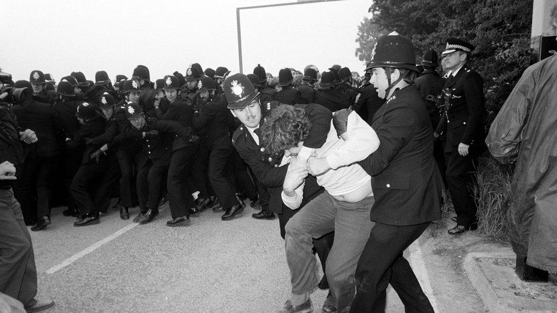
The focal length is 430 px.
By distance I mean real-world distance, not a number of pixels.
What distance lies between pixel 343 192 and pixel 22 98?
16.9 feet

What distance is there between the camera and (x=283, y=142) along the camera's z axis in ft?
9.23

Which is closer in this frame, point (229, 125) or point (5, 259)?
point (5, 259)

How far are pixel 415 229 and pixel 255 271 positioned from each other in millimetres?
2324

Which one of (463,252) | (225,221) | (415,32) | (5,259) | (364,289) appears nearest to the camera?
(364,289)

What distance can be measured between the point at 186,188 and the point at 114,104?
6.71ft

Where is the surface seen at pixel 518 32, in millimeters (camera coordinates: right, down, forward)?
(3826, -1975, 6922)

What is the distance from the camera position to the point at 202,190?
23.9ft

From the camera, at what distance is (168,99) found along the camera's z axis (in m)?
7.14

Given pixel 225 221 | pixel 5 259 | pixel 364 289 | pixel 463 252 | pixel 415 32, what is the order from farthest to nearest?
pixel 415 32, pixel 225 221, pixel 463 252, pixel 5 259, pixel 364 289

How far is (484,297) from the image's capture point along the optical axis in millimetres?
3537

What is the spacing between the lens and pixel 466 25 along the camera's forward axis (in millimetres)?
10328

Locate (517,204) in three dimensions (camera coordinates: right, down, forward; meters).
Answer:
(1.65, 0.33, 3.00)

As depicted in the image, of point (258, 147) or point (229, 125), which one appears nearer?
point (258, 147)

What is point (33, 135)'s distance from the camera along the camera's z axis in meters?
4.24

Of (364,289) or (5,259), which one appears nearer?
(364,289)

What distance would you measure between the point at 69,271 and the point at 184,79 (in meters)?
4.48

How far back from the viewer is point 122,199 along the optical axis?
6957 mm

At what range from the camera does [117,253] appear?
5258 millimetres

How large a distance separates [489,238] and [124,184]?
5254mm

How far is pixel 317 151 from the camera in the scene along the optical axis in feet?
9.97

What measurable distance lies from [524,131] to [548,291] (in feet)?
4.37

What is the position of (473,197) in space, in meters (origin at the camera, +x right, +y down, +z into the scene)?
(2.41, 0.51, 5.38)
